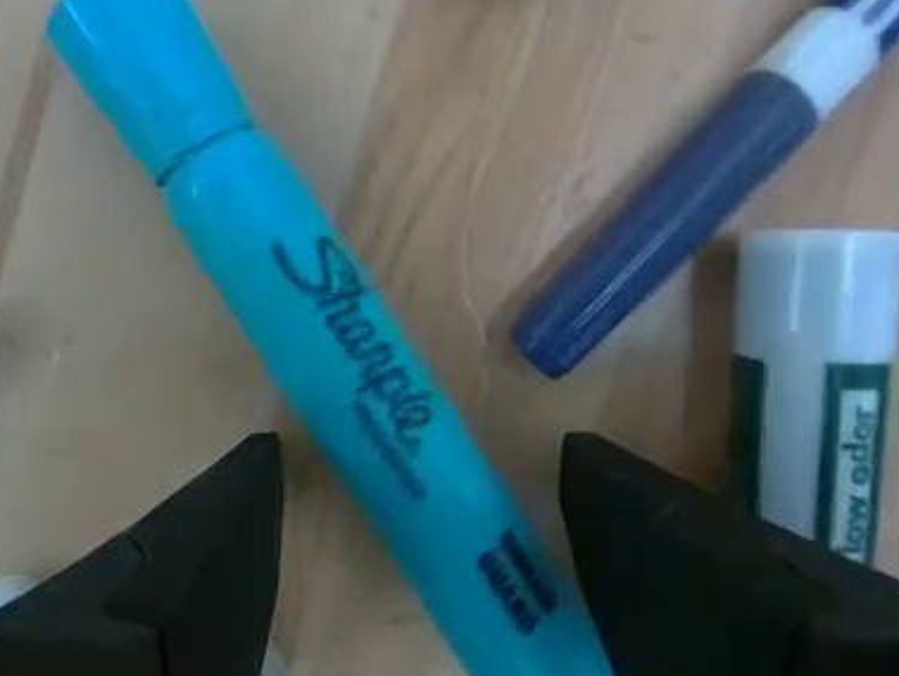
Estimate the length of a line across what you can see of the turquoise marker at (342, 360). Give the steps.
True size ≈ 1.5 cm
Edge pixels: (288, 396), (397, 324)
Size in pixels = √((397 - 288)² + (396 - 324)²) = 131 px
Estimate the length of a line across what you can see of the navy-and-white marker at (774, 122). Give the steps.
True size ≈ 1.1 cm
Edge pixels: (735, 84), (798, 146)
Size in pixels = √((798 - 735)² + (146 - 84)²) = 88 px
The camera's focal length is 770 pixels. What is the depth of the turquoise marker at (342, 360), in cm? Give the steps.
Distance from the camera = focal length · true size / size in pixels = 770 · 1.5 / 131 = 8.8 cm
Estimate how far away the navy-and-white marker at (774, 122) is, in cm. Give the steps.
Distance from the camera = focal length · true size / size in pixels = 770 · 1.1 / 88 = 9.6 cm
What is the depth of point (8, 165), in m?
0.104
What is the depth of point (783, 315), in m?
0.090
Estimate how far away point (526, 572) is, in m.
0.090
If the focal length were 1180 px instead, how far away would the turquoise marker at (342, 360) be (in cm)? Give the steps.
Distance from the camera = focal length · true size / size in pixels = 1180 · 1.5 / 131 = 13.5 cm
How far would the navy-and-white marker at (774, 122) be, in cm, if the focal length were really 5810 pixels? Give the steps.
Distance from the camera = focal length · true size / size in pixels = 5810 · 1.1 / 88 = 72.6 cm
